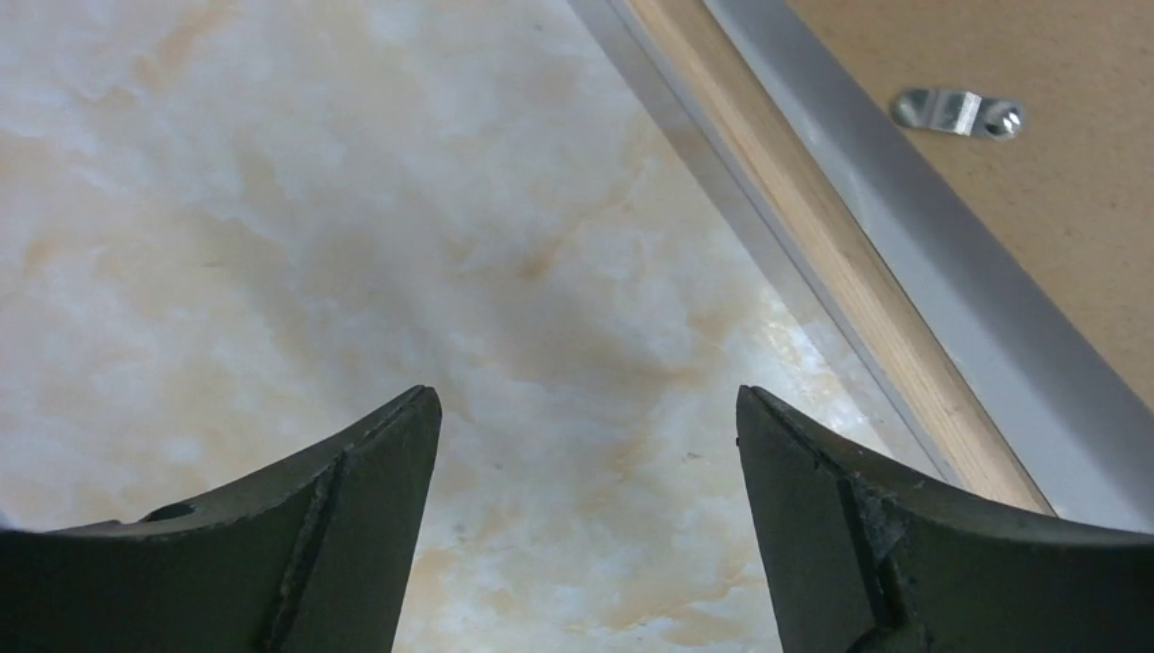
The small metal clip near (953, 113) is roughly 1.2 centimetres across.
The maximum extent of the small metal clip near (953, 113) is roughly 3.5 centimetres.
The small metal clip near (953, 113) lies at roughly 16.3 centimetres from the camera.
